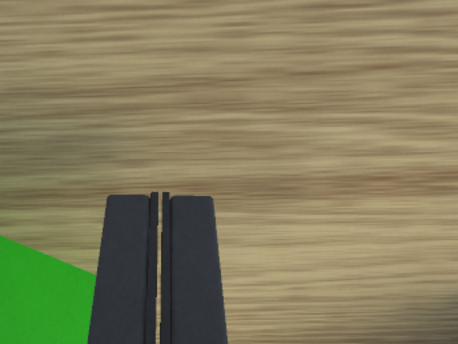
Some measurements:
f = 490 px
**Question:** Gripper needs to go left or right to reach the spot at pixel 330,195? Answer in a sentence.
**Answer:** With the gripper as reference, the spot at pixel 330,195 sits to the right.

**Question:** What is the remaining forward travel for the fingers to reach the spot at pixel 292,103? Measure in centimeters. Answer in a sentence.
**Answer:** The along-axis distance from the fingertips to the spot at pixel 292,103 works out to 3.1 cm.

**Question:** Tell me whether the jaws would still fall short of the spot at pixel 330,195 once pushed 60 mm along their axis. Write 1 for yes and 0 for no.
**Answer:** 0

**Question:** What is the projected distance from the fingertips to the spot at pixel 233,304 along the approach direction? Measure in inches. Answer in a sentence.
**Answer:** The forward offset of the spot at pixel 233,304 from the gripper's fingertips along the approach axis is 1.2 in.

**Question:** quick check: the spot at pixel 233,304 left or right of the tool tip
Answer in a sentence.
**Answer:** The lateral correction needed for the spot at pixel 233,304 is to the right.

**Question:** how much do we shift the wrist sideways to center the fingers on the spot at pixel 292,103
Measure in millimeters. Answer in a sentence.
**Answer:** Lining my fingers up with the spot at pixel 292,103 takes a sideways move of 36 mm right.

